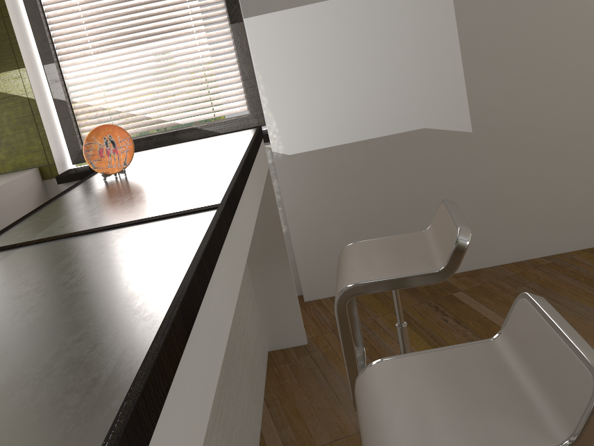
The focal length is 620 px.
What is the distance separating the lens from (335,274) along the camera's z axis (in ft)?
11.9

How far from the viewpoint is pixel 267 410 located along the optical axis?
8.70 ft

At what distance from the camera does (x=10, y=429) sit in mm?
662

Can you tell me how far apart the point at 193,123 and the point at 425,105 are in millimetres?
12043

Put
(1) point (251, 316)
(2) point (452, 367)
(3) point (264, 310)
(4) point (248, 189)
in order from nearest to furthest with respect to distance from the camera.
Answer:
(2) point (452, 367)
(4) point (248, 189)
(1) point (251, 316)
(3) point (264, 310)

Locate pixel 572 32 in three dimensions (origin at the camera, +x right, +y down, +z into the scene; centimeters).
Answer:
(147, -101, 324)

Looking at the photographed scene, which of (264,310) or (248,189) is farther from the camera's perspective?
(264,310)

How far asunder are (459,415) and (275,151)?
2427mm

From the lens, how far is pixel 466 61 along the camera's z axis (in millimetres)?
3287

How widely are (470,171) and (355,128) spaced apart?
697mm

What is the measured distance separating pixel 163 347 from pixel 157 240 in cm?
53

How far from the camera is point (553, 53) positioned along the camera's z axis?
3.27m

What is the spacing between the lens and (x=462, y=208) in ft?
11.5

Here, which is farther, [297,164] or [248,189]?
[297,164]

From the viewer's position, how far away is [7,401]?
28.5 inches

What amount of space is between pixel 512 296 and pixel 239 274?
2.14 metres

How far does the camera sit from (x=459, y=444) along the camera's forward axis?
42.5 inches

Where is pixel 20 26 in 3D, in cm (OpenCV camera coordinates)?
(-155, -110, 344)

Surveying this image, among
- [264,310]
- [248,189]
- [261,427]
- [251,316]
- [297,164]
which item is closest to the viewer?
[248,189]

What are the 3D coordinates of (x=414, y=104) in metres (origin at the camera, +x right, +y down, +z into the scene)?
(0.64, -0.65, 3.35)

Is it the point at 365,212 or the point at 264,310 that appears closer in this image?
the point at 264,310

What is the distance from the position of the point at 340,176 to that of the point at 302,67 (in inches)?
25.1

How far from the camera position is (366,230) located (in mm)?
3551
